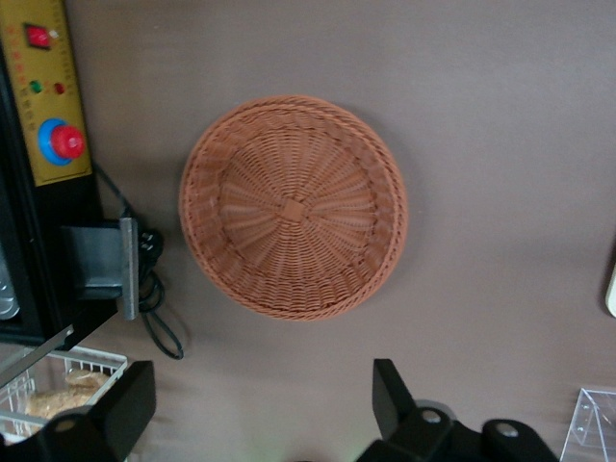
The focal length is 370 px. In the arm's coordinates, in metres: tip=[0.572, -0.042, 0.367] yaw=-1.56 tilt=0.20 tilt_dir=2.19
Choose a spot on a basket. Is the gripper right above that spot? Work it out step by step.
Basket: at (294, 214)
Going straight down, the gripper lands at: (344, 202)
Error right in the image ~ -0.068 m
Error up in the image ~ -0.017 m
Image right, in the arm's axes = (cos(yaw), sin(yaw)) = (cos(-1.56), sin(-1.56)) = (0.011, -1.000)
Image up, in the arm's axes = (-sin(yaw), cos(yaw)) = (1.000, 0.011)
Move = error right * image right + error up * image up = -0.068 * (0.011, -1.000) + (-0.017) * (1.000, 0.011) = (-0.018, 0.068) m
New position = tip + move = (0.572, -0.042) + (-0.018, 0.068) = (0.554, 0.026) m
Distance to move = sqrt((-0.018)**2 + 0.068**2) = 0.070 m
Lined up (within 0.02 m)? 0.070 >= 0.02, so no
